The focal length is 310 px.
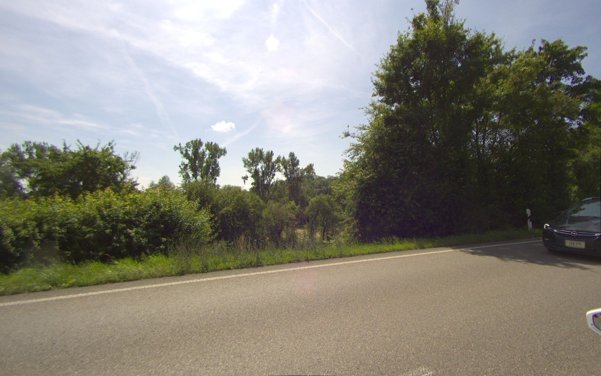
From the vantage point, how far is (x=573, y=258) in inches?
287

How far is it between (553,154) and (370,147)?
13508 mm

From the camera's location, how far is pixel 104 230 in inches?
278

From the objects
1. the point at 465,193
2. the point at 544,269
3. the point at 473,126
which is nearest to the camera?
the point at 544,269

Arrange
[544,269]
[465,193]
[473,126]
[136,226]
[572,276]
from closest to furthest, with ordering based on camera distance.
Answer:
1. [572,276]
2. [544,269]
3. [136,226]
4. [465,193]
5. [473,126]

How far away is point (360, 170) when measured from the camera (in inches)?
440

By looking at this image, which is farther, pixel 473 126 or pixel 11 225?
pixel 473 126

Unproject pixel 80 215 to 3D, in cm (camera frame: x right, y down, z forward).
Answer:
(-498, 53, 690)

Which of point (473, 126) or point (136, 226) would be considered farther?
point (473, 126)

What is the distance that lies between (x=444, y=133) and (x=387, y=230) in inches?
173

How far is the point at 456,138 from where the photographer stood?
12.2 metres

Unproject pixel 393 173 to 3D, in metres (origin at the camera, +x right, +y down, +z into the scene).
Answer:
(3.37, -0.61, 11.43)

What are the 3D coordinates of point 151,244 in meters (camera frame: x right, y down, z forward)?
(-3.58, 1.24, 7.27)

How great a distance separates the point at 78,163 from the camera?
870 inches

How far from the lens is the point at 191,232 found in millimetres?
7901

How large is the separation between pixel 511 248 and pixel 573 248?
71.5 inches

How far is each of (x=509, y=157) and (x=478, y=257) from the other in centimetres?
1155

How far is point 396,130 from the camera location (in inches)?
523

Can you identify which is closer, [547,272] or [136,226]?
[547,272]

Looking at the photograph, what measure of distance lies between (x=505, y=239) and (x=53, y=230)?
483 inches

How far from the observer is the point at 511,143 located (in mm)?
16098

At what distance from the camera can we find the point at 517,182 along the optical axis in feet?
50.4

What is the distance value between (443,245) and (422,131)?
5.44m
